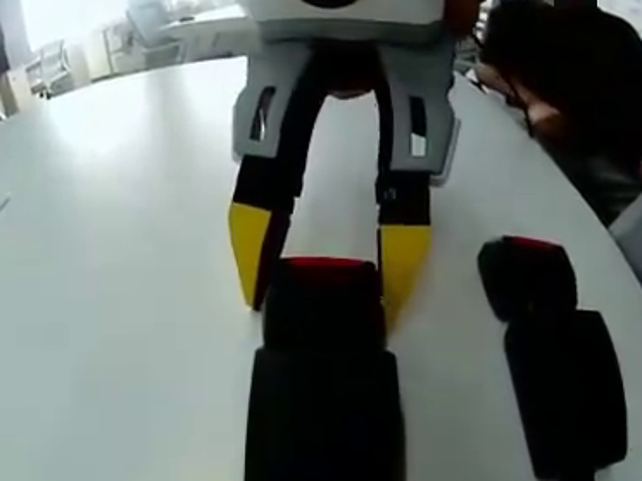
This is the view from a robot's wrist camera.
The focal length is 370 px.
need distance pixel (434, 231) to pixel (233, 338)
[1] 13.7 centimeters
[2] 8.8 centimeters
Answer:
1
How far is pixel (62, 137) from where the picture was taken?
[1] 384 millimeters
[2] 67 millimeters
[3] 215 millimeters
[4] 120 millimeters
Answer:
1
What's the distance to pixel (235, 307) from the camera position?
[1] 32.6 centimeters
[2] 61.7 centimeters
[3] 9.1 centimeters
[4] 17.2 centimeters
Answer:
4
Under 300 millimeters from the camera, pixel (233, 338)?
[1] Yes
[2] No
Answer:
1
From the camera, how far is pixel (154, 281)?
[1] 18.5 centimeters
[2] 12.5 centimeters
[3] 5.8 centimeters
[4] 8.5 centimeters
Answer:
1
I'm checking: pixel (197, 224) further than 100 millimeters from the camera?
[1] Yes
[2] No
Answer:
1
